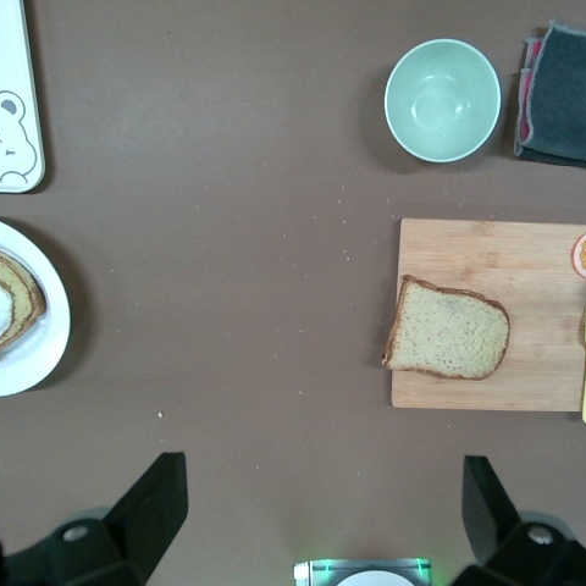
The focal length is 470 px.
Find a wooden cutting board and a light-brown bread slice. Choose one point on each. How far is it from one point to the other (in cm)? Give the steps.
Wooden cutting board: pixel (517, 263), depth: about 56.4 cm
Light-brown bread slice: pixel (448, 332), depth: about 56.4 cm
Gap in the image plane: about 11.7 cm
Depth gap = 56.4 - 56.4 = 0.0 cm
Straight-line distance = sqrt(gap in the image plane^2 + depth gap^2) = sqrt(11.7^2 + 0.0^2) = 11.7 cm
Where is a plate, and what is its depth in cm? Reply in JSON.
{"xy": [25, 363], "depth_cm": 57.6}
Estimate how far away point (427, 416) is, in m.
0.62
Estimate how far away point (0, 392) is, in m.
0.58
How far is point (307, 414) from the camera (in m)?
0.62
